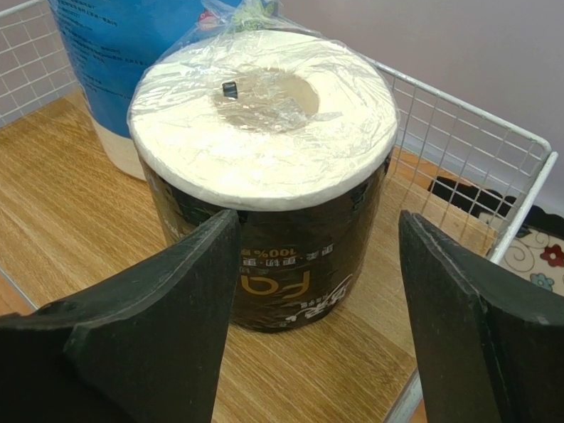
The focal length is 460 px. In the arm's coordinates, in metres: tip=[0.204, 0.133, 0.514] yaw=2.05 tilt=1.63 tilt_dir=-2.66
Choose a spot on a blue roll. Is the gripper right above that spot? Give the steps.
Blue roll: at (123, 20)
Spot straight below the gripper: (318, 226)
Gap right in the picture ≈ -0.083 m
Gap up in the picture ≈ 0.084 m
Picture right, in the arm's axes = (cos(yaw), sin(yaw)) = (cos(2.05), sin(2.05)) = (-0.461, 0.887)
Picture up, in the arm's axes = (-sin(yaw), cos(yaw)) = (-0.887, -0.461)
Move = gap right · picture right + gap up · picture up = -0.083 · (-0.461, 0.887) + 0.084 · (-0.887, -0.461) = (-0.036, -0.112) m
Goal = tip + move = (0.204, 0.133) + (-0.036, -0.112) = (0.168, 0.021) m
Distance to move = √((-0.036)² + (-0.112)²) = 0.118 m
Lined up (within 0.02 m)? 0.118 ≥ 0.02, so no
